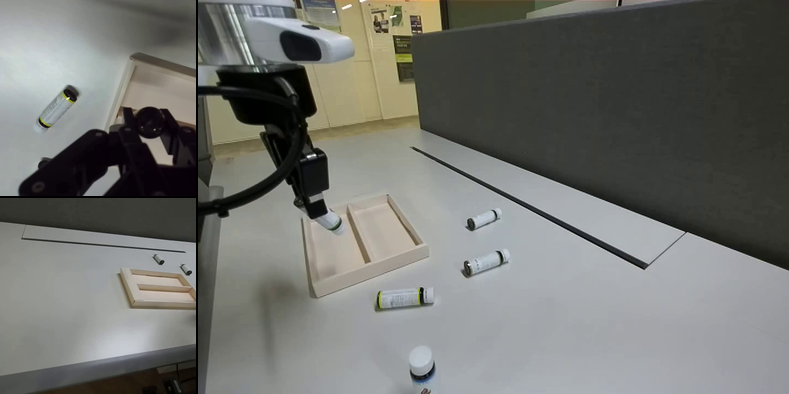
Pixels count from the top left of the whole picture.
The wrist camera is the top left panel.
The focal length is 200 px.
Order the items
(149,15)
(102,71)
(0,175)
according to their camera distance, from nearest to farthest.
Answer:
(149,15) → (102,71) → (0,175)

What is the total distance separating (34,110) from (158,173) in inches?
10.73

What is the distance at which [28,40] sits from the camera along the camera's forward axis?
0.927 feet

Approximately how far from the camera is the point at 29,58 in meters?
0.292

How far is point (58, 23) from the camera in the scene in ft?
0.901

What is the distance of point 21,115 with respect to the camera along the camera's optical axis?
1.062ft

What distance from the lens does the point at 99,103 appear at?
0.319 metres

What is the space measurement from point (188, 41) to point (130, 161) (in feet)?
0.825

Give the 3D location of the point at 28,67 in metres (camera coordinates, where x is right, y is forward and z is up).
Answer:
(-0.101, 0.297, 0.044)

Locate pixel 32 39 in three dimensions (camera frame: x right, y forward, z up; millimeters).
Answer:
(-89, 282, 81)

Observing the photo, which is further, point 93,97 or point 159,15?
point 93,97

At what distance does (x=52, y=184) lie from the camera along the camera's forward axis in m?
0.083

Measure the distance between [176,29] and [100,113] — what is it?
0.555 feet

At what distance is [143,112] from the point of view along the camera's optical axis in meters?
0.150

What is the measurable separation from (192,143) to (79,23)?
22.5 centimetres

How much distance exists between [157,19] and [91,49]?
0.101m

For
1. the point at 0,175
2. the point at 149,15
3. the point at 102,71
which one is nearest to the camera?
the point at 149,15

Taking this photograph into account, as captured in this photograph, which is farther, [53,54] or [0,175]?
[0,175]

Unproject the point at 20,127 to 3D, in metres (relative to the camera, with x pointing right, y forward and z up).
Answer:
(-0.125, 0.332, -0.048)

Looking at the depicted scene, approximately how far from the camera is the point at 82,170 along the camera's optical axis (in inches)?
3.89

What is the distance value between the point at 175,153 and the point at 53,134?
246 mm

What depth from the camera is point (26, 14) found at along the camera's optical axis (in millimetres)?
270

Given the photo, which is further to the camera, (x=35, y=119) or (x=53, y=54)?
(x=35, y=119)
